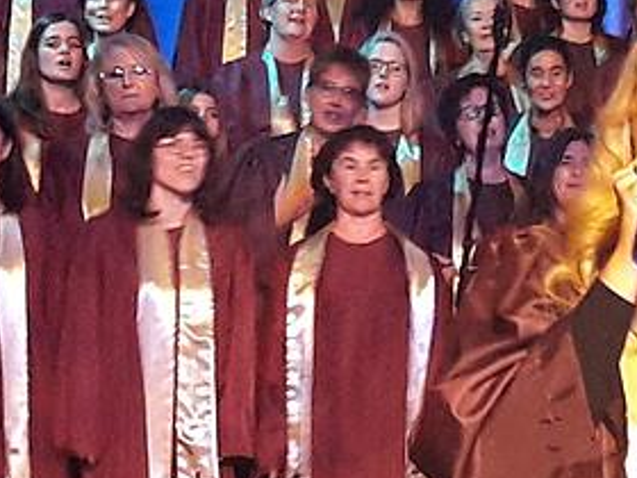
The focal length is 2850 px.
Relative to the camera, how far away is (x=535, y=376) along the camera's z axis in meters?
3.48

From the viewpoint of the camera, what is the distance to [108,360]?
8.05 m

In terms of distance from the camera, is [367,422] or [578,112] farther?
[578,112]

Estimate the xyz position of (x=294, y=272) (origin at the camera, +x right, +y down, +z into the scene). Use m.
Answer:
(-0.07, 0.09, 8.13)

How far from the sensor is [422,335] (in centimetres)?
813

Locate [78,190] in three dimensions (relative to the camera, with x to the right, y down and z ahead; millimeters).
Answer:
(-756, -154, 8997)

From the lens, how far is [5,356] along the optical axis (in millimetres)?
8141

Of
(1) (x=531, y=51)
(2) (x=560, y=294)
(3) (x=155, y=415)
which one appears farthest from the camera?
(1) (x=531, y=51)

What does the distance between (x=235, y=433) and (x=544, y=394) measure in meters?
4.61

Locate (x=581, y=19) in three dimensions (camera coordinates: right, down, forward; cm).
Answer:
(99, -83, 1074)

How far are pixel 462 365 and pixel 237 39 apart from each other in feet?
25.3

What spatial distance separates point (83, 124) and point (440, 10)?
78.0 inches

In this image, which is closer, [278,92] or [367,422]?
[367,422]

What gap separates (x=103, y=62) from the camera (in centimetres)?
905

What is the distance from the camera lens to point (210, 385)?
8044mm

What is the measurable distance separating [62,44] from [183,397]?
1.74 meters

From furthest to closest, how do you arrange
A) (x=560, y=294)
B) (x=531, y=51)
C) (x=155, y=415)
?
(x=531, y=51)
(x=155, y=415)
(x=560, y=294)

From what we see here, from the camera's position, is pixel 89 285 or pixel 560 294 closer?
pixel 560 294

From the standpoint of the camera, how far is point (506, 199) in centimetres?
933

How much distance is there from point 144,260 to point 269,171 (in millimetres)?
1463

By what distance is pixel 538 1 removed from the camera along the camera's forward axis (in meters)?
11.1

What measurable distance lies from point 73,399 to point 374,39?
2.07 meters

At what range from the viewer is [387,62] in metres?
9.46
